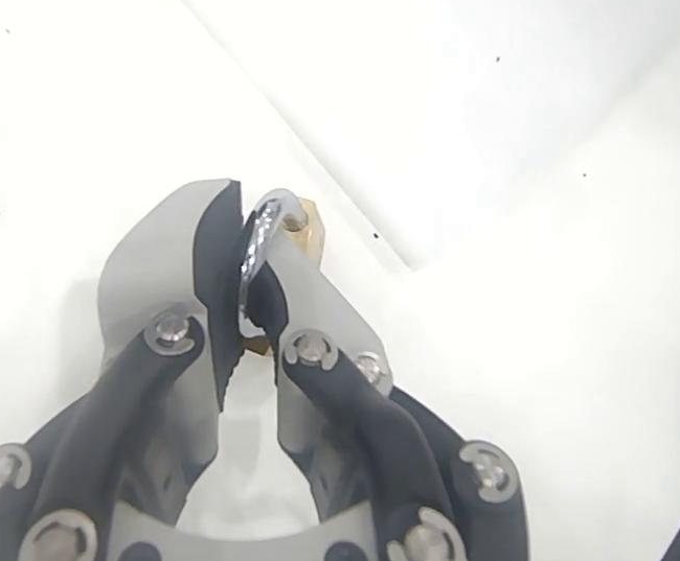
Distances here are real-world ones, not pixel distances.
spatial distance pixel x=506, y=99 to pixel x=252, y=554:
19.5 cm.
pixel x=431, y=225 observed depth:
19.2 cm.
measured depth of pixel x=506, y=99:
20.7 cm.
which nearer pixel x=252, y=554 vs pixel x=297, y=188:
Pixel x=252, y=554.
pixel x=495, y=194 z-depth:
20.2 cm.
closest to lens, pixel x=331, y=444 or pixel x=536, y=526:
Pixel x=331, y=444.
